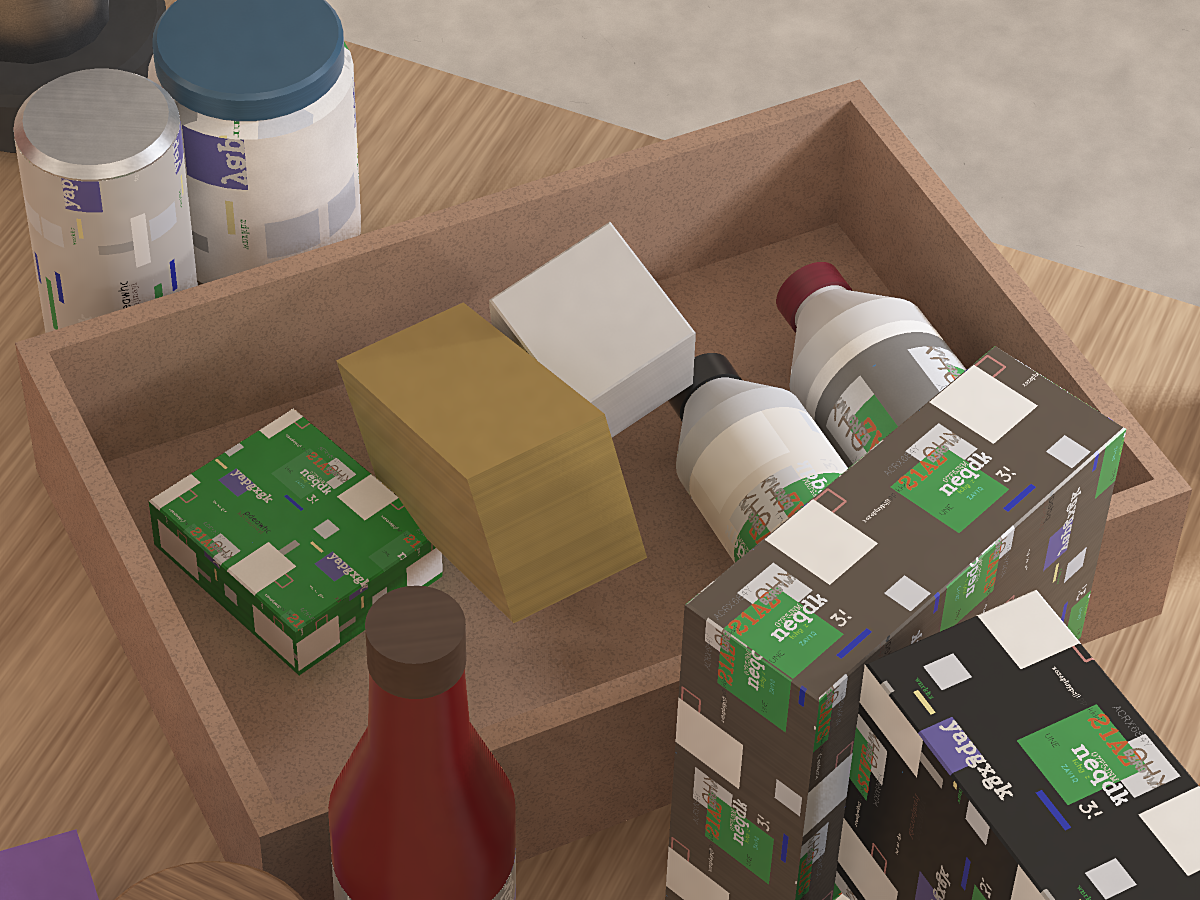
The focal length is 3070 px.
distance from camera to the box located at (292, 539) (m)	1.20
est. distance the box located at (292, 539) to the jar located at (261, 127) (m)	0.18
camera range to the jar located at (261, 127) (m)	1.26
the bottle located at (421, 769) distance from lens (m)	0.94
